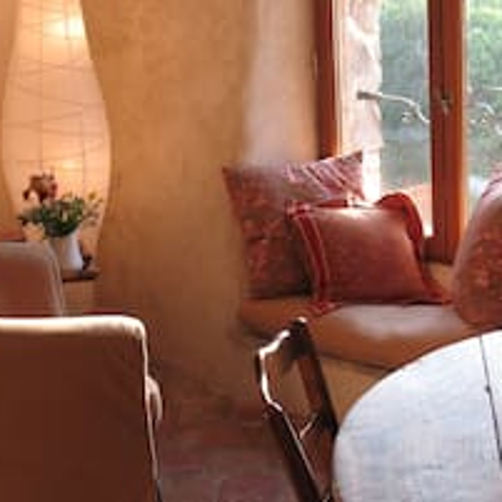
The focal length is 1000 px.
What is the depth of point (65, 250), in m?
3.73
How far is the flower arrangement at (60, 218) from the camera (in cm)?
368.0
